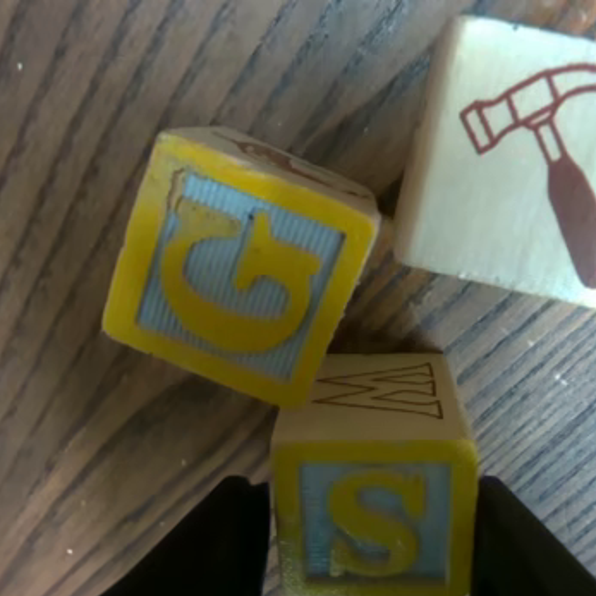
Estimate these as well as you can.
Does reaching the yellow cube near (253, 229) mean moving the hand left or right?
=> left
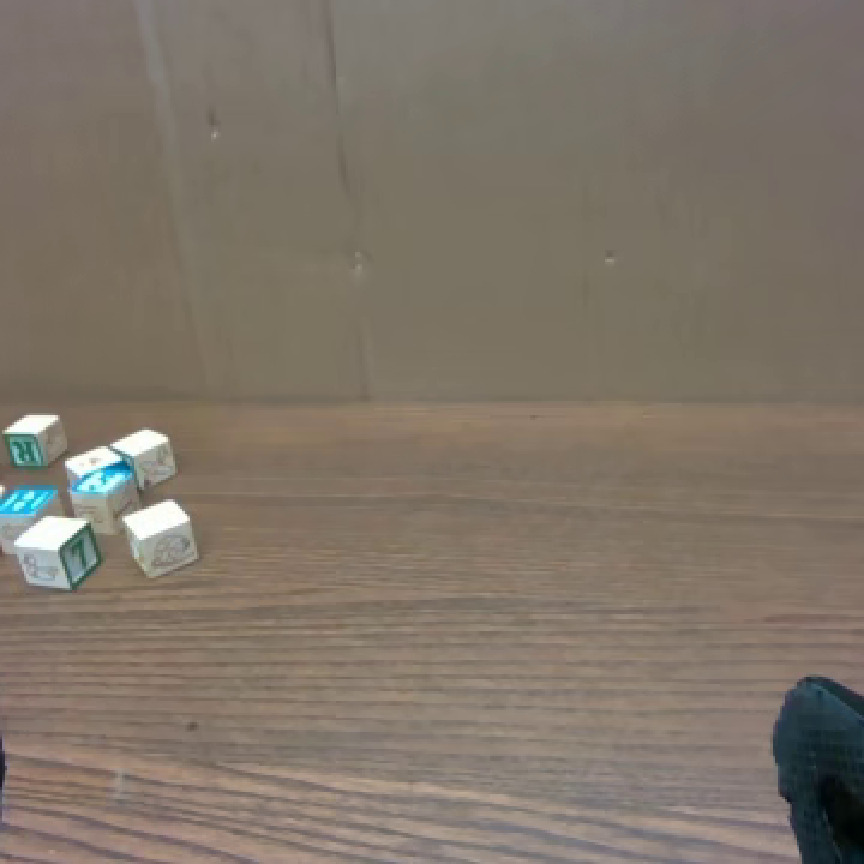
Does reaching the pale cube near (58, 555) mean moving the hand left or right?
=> left
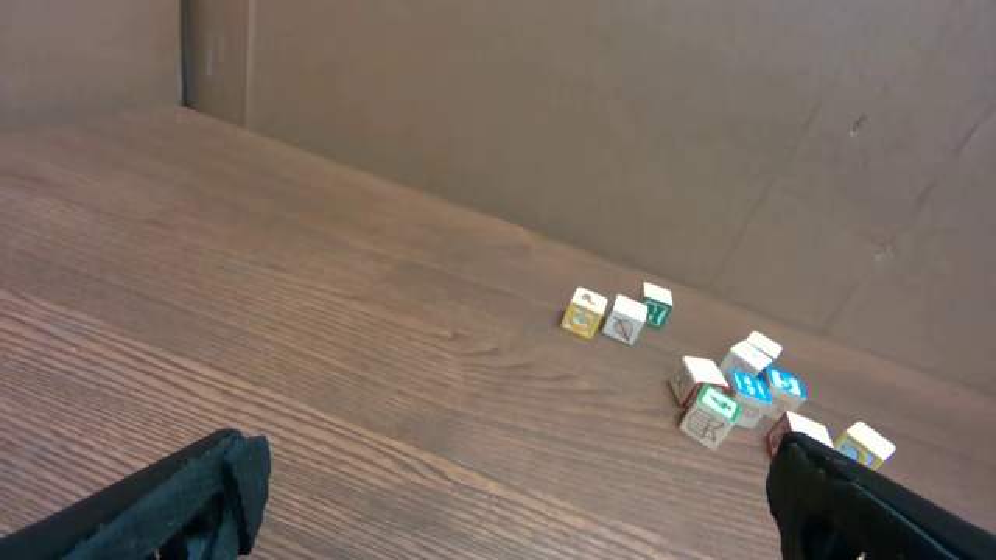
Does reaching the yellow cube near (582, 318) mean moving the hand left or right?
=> right
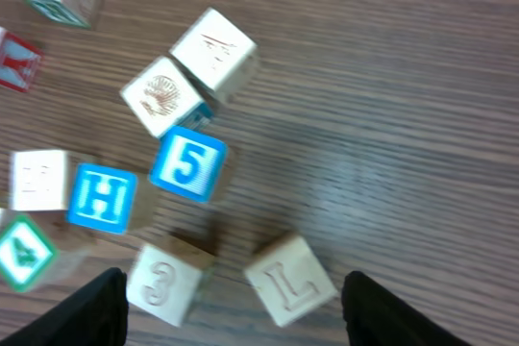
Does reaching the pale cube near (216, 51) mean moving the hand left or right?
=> left
